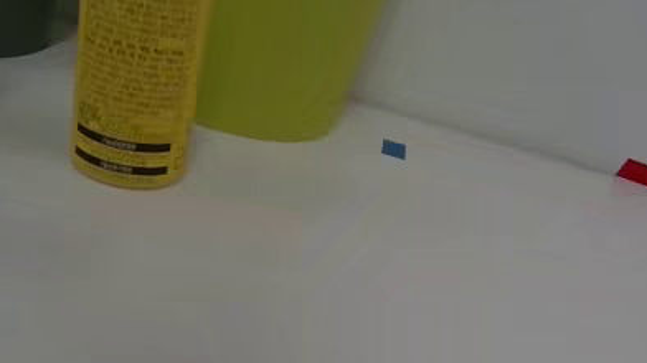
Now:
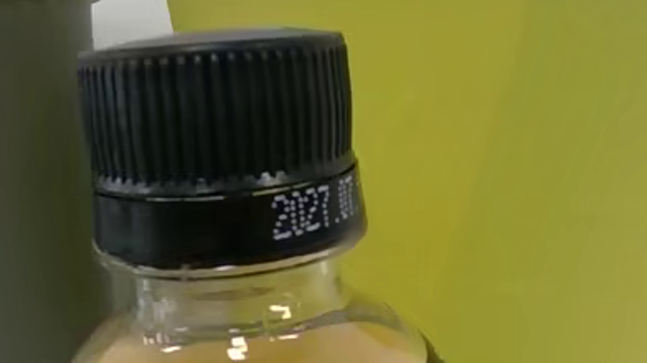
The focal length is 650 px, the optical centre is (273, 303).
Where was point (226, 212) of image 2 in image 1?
out of view
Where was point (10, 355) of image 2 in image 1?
out of view
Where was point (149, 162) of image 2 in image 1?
out of view
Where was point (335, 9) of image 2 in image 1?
out of view
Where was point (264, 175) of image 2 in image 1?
out of view
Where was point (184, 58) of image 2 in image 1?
out of view
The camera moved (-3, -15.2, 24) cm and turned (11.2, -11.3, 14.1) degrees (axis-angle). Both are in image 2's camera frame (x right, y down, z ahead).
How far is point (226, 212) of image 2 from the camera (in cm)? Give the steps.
Match in image 1: out of view, so can't triangulate
Depth by eye ~ 7.8 cm
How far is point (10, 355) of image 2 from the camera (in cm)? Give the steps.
Match in image 1: out of view, so can't triangulate
Depth by eye ~ 24.6 cm
